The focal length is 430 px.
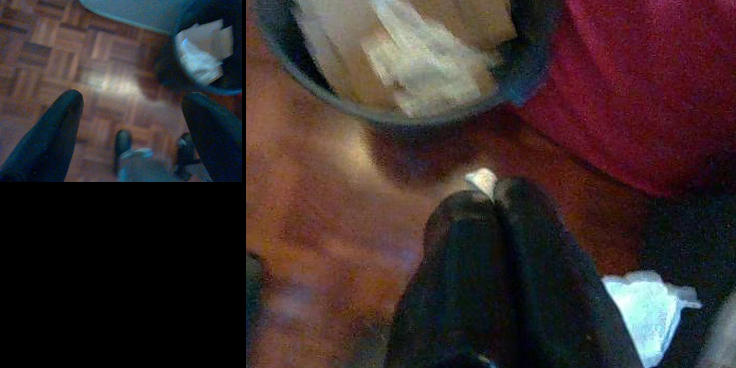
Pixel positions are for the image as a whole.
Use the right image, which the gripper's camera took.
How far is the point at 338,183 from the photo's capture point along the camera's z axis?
648mm

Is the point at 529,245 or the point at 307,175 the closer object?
the point at 529,245

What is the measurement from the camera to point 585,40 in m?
0.437

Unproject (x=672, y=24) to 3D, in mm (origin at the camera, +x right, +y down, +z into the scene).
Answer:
(153, -134, 361)

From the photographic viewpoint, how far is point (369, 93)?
48.6 cm

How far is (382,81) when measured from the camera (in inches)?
19.23

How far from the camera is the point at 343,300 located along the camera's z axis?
25.46 inches

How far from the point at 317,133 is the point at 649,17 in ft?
1.624

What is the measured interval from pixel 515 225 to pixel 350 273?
0.628 m

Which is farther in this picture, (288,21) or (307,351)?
(307,351)

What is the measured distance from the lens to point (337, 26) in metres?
0.482

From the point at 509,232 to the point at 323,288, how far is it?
25.35 inches

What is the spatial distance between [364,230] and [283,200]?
0.131 metres

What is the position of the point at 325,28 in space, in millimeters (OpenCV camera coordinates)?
(-192, -179, 478)

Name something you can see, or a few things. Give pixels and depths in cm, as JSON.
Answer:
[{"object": "bin", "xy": [403, 24], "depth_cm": 48.1}, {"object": "small white scrap", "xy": [482, 181], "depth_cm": 10.0}]

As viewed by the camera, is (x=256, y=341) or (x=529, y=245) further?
(x=256, y=341)

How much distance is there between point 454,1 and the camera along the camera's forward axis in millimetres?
497

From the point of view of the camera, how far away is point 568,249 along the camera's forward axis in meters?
0.071
